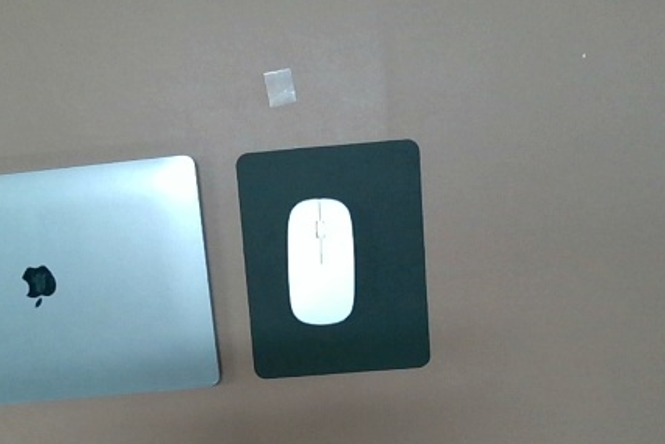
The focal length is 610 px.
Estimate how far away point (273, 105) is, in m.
0.530
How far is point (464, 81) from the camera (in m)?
0.522
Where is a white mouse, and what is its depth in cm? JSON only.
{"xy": [320, 226], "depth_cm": 54.3}
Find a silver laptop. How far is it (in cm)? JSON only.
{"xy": [56, 284], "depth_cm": 54.9}
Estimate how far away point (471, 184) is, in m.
0.535
